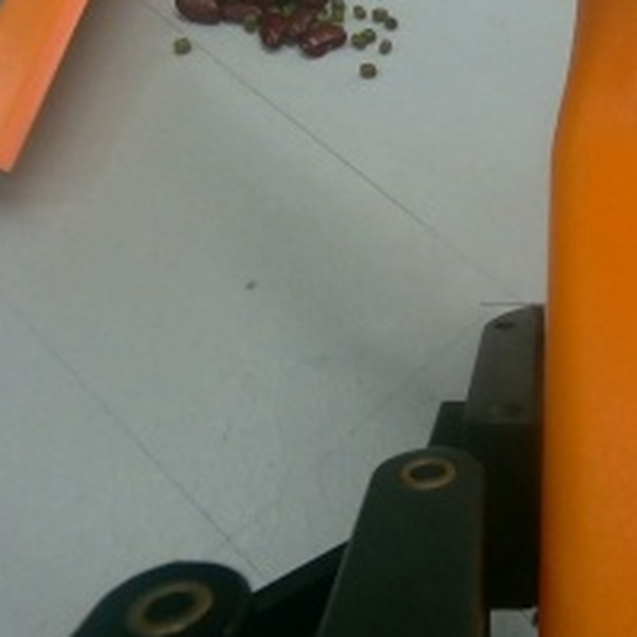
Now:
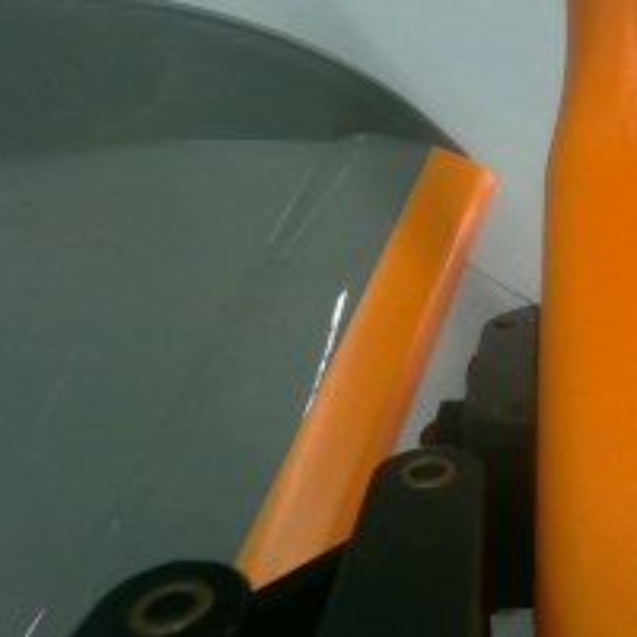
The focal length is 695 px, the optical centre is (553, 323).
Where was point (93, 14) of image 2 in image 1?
out of view
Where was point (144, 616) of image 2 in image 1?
on the gripper
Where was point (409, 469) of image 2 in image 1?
on the gripper
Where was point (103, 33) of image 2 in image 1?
out of view
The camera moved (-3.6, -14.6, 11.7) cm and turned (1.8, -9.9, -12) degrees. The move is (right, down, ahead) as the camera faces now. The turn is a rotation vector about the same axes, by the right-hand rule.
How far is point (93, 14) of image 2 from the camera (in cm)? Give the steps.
Match in image 1: out of view, so can't triangulate
Depth by eye ≈ 15.3 cm
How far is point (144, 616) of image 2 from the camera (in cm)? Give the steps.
Match in image 1: it moves with the camera, so can't triangulate
Depth by eye ≈ 5.7 cm
